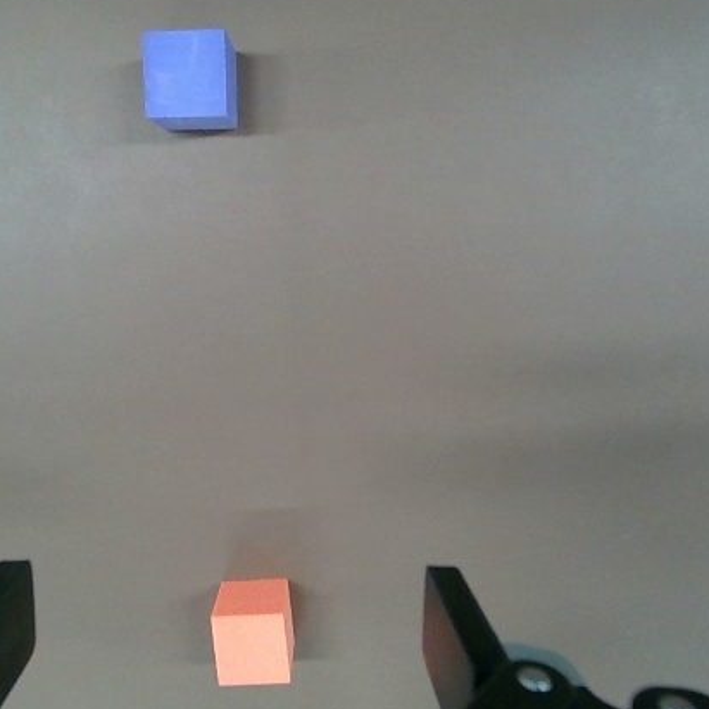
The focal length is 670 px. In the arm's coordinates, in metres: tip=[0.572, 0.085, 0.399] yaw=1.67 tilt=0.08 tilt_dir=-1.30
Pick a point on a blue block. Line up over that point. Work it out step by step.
Blue block: pixel (188, 64)
Where the gripper would land: (296, 345)
Gap right in the picture ≈ -0.072 m
Gap up in the picture ≈ 0.211 m
Picture right, in the arm's axes = (cos(yaw), sin(yaw)) = (cos(1.67), sin(1.67)) = (-0.099, 0.995)
Picture up, in the arm's axes = (-sin(yaw), cos(yaw)) = (-0.995, -0.099)
Move = gap right · picture right + gap up · picture up = -0.072 · (-0.099, 0.995) + 0.211 · (-0.995, -0.099) = (-0.203, -0.093) m
Goal = tip + move = (0.572, 0.085) + (-0.203, -0.093) = (0.369, -0.008) m
Length of the move = √((-0.203)² + (-0.093)²) = 0.223 m
Lined up already (within 0.02 m)? 0.223 ≥ 0.02, so no
